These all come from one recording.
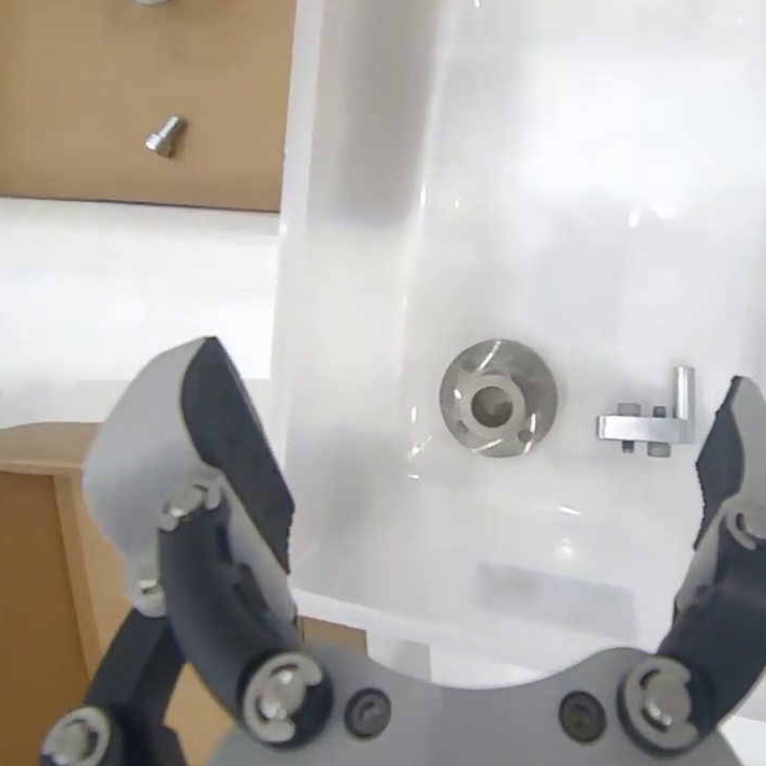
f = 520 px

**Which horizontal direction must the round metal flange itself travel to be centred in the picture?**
left

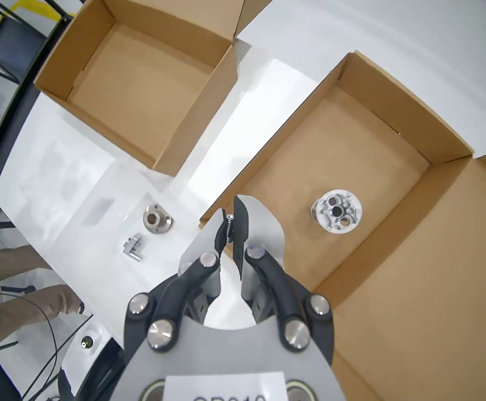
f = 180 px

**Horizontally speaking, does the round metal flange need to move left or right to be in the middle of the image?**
right

